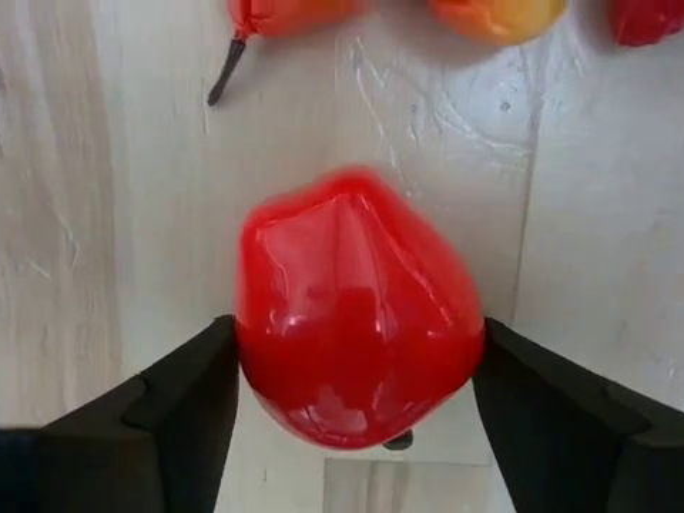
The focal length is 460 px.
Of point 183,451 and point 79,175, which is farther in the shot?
point 79,175

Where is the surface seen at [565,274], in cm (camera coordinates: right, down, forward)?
(5.0, 0.4, 10.8)

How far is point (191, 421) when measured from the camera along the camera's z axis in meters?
0.071

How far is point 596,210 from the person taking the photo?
0.341 ft

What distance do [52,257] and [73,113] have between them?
0.114 ft

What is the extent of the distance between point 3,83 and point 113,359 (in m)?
0.069

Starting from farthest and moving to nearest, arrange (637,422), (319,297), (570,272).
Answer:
(570,272) > (319,297) > (637,422)

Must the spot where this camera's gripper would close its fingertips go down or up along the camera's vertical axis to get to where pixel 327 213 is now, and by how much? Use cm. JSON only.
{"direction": "up", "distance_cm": 2.7}

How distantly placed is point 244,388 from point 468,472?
6.2cm

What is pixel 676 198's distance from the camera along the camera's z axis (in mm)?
103

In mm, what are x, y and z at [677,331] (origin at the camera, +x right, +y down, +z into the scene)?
(78, 17, 111)

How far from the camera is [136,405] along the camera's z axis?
6.2 centimetres

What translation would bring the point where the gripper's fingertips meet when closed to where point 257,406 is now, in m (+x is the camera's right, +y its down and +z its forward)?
(-0.026, 0.020, 0.008)

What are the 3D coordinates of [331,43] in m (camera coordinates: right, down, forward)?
(-0.002, -0.044, 0.095)

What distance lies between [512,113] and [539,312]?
0.150ft

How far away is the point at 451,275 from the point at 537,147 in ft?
0.119

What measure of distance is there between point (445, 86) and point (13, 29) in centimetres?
9.2

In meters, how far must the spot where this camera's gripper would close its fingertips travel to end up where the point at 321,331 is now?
0.028

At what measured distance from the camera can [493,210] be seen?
0.104 m

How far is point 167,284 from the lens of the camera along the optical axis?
10.9 cm

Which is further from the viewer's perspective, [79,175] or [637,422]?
[79,175]

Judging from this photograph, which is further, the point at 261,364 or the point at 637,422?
the point at 261,364

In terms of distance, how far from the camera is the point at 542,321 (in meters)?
0.111

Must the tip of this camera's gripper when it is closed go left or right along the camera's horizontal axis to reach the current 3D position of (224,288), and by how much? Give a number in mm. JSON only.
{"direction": "left", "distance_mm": 32}

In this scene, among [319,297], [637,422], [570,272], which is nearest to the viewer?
[637,422]

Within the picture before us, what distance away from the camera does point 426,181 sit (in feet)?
0.336

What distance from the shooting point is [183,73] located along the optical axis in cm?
9.6
